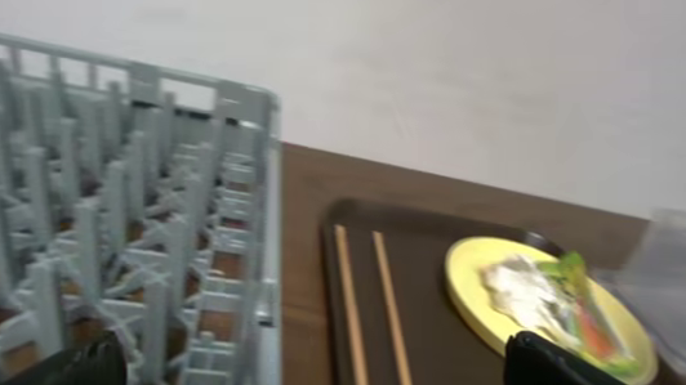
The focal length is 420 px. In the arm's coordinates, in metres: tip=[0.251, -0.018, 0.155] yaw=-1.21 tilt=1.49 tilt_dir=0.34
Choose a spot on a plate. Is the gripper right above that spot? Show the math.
Plate: pixel (481, 251)
Spot straight below the gripper: below the image
Offset right in the image: about 0.222 m
Offset up in the image: about 0.300 m
Image right, in the arm's axes = (cos(yaw), sin(yaw)) = (cos(-1.21), sin(-1.21)) = (0.353, -0.936)
Image up, in the arm's axes = (-sin(yaw), cos(yaw)) = (0.936, 0.353)
Move = offset right * image right + offset up * image up = 0.222 * (0.353, -0.936) + 0.300 * (0.936, 0.353) = (0.359, -0.102) m
Target = tip + move = (0.251, -0.018) + (0.359, -0.102) = (0.610, -0.120) m
Length of the move = sqrt(0.359^2 + (-0.102)^2) = 0.373 m
Lined up (within 0.02 m)? 0.373 >= 0.02, so no
